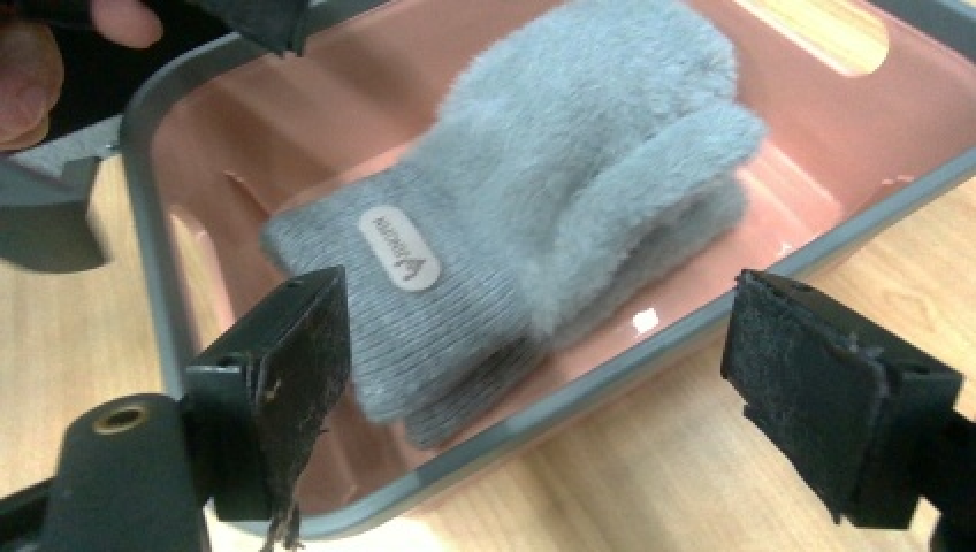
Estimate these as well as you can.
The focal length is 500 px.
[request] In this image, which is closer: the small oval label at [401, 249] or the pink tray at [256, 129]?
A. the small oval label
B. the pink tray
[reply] A
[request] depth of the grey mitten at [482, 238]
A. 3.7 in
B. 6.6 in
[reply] B
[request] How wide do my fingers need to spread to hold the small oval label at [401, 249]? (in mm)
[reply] 15 mm.
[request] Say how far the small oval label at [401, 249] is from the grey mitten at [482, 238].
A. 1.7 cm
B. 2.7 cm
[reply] B
